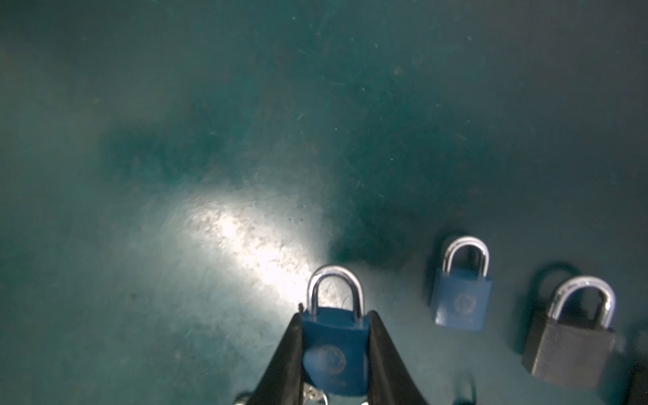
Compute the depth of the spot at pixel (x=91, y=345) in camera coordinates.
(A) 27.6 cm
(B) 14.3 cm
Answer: (B)
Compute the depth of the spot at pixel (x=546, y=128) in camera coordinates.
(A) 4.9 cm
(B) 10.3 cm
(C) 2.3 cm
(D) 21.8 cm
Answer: (B)
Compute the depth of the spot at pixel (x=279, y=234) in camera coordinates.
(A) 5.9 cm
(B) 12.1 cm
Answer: (B)
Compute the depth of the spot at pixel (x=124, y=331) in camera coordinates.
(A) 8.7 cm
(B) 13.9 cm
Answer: (B)
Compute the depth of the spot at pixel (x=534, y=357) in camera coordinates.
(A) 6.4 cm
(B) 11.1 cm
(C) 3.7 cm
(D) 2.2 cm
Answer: (B)
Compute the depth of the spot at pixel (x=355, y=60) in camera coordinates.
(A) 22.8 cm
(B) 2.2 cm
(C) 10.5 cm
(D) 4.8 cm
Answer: (C)
